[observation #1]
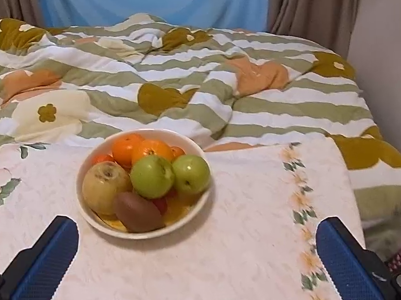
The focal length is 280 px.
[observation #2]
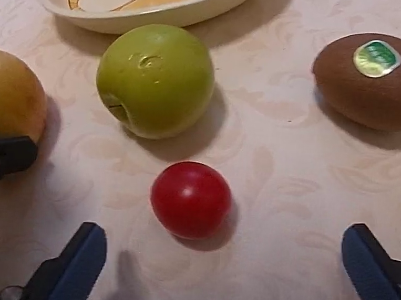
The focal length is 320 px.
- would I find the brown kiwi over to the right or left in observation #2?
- Right.
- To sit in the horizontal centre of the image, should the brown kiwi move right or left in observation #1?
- Right.
